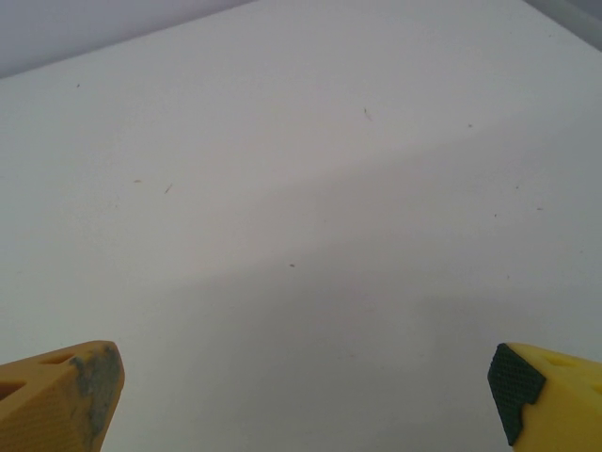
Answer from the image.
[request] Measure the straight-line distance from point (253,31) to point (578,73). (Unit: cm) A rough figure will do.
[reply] I get 26 cm.
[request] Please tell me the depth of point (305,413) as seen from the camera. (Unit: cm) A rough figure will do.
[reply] About 14 cm from the camera.
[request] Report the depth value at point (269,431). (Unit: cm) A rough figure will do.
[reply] About 14 cm from the camera.
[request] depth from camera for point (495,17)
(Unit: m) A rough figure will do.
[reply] About 0.28 m.
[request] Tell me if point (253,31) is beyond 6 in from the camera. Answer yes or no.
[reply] Yes.
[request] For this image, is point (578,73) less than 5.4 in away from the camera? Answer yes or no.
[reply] No.
